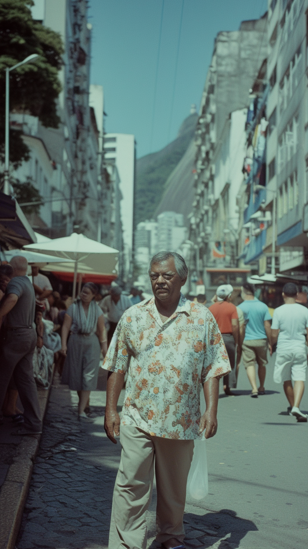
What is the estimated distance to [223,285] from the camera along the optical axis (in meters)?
12.2

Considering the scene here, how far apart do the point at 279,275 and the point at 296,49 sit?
388 inches

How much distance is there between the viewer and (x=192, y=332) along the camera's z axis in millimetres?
4096

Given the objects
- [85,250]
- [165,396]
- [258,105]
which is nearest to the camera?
[165,396]

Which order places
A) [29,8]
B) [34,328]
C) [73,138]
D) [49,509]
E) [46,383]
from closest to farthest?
1. [49,509]
2. [34,328]
3. [46,383]
4. [29,8]
5. [73,138]

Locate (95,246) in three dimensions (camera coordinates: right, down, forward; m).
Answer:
(-1.07, -0.52, 13.70)

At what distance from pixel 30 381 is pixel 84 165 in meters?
67.5

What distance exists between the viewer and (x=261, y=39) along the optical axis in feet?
244

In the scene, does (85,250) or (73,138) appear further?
(73,138)

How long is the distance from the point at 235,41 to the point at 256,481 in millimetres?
72425

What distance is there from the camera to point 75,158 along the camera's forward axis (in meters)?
67.0

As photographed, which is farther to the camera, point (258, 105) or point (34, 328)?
point (258, 105)

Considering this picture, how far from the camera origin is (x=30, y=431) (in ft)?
24.2

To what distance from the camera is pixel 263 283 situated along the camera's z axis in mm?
35264

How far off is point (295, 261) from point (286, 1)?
12737mm

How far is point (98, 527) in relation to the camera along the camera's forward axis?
478 centimetres

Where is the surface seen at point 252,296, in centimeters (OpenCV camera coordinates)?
(165, 37, 1240)

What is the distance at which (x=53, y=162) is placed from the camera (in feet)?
167

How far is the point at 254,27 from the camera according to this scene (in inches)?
2949

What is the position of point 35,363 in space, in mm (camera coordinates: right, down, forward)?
(-1622, 1224, 10202)

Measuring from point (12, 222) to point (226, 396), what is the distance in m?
4.55

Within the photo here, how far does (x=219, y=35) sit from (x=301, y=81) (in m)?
46.2

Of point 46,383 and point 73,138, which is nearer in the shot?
point 46,383
